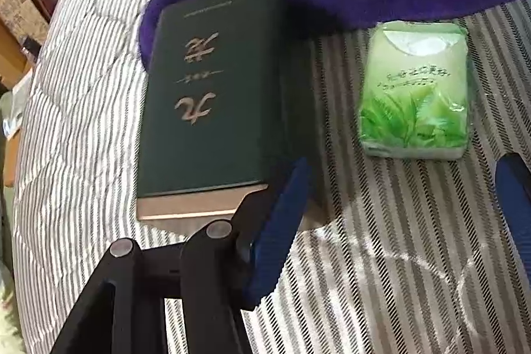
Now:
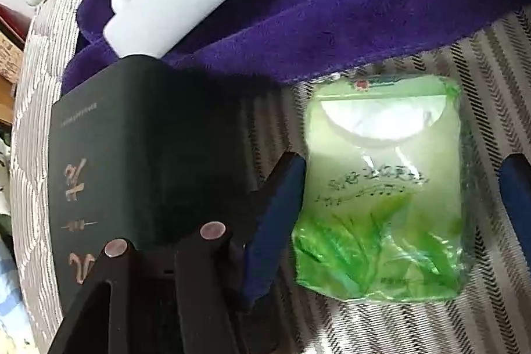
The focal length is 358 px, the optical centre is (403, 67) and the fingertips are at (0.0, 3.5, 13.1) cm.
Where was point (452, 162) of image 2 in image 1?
[462, 68]
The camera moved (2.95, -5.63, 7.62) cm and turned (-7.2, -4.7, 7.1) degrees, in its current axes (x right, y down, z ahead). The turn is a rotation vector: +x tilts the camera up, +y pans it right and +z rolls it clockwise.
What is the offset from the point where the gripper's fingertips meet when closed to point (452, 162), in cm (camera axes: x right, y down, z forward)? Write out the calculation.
Match in image 1: (462, 68)
Lens distortion: small
Corrected for the turn = (462, 68) rotated by (7.2, 4.7, -7.1) degrees = (490, 13)
Shift in y = 13 - 162 = -149 px
Pixels from centre = 13 - 67 = -54 px
Depth = (focal length * move down - pixels from centre * move ahead) / shift = (358 * (-5.63) - (-54) * 7.62) / (-149) = (-2015.54 - (-411.48)) / (-149) = -1604.06 / (-149) = 10.8 cm
Right of the camera = (x - centre x) * depth / focal length = (452 - 403) * 10.8 / 358 = 1.5 cm
Down from the camera = (y - centre y) * depth / focal length = (162 - 67) * 10.8 / 358 = 2.9 cm
Offset = (right, down, depth) - fingertips = (1.5, 2.9, 10.8) - (0.0, 3.5, 13.1) = (1.5, -0.6, -2.3) cm
Between the fingers? maybe
